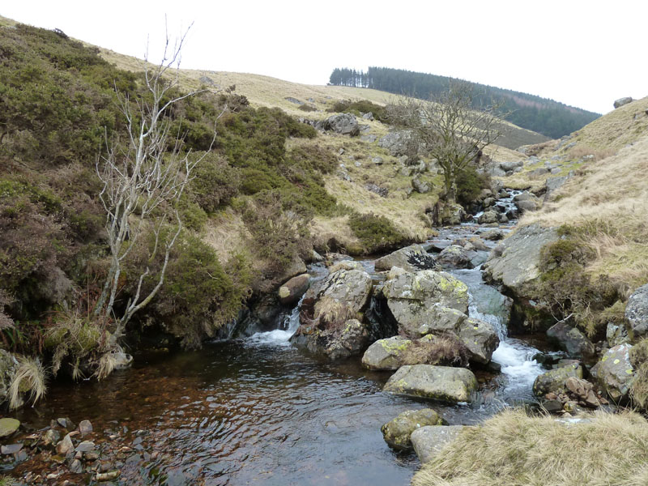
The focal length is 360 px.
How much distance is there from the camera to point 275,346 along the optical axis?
36.1 feet

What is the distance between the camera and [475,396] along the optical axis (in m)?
7.69

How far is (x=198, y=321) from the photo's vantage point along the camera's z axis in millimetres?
10508

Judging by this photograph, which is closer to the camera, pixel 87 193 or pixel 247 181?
pixel 87 193

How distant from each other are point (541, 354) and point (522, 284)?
246 cm

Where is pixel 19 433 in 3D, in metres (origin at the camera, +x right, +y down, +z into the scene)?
(-4.98, 3.12, 5.90)

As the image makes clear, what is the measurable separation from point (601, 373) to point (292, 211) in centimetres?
1210

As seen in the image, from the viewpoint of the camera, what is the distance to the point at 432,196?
30938 millimetres

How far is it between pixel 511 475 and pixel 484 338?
508 centimetres

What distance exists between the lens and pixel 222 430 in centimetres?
655

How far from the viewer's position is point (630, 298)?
781cm

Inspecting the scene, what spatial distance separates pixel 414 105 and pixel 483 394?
1425 inches

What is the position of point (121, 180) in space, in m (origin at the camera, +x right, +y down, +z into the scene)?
(-4.96, -1.54, 8.82)

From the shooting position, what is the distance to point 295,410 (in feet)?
24.1

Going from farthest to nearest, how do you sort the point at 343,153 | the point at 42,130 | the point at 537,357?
1. the point at 343,153
2. the point at 42,130
3. the point at 537,357

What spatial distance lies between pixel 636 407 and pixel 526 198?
30.6m

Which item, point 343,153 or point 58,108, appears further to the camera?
point 343,153

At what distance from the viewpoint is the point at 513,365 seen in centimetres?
920

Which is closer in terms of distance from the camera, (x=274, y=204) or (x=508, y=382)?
(x=508, y=382)

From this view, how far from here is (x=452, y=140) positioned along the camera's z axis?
31250mm

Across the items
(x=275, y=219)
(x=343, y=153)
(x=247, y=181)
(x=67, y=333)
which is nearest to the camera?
(x=67, y=333)

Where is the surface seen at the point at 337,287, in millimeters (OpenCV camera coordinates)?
(445, 1496, 12000)

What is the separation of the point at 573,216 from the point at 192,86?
38.7m
